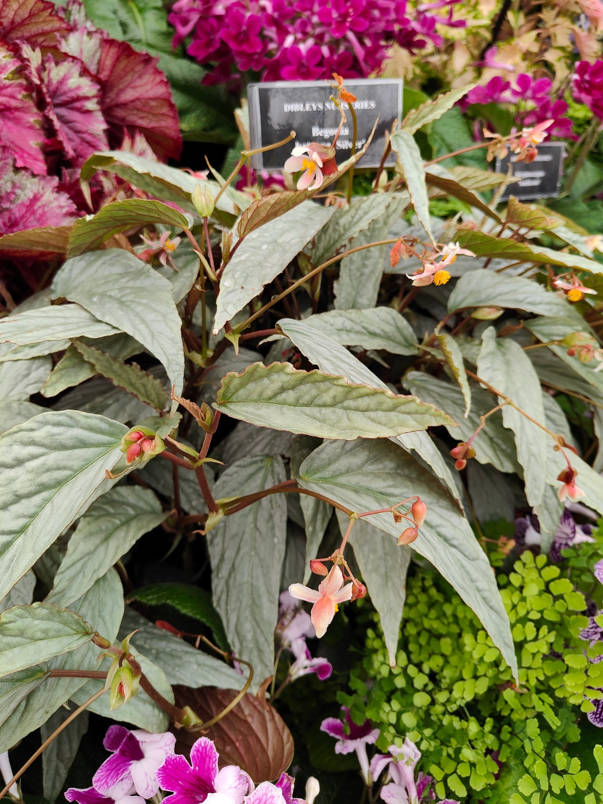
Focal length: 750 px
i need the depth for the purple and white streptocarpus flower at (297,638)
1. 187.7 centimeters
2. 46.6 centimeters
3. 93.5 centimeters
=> 2
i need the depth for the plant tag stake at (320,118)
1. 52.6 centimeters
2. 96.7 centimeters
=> 1
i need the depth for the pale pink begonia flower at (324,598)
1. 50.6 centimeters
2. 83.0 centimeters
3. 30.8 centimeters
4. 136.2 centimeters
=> 3
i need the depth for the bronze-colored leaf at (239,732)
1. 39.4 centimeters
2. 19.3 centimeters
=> 1
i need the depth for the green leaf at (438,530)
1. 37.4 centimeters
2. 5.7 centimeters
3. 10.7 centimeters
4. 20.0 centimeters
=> 1
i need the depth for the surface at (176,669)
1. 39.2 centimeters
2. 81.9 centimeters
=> 1
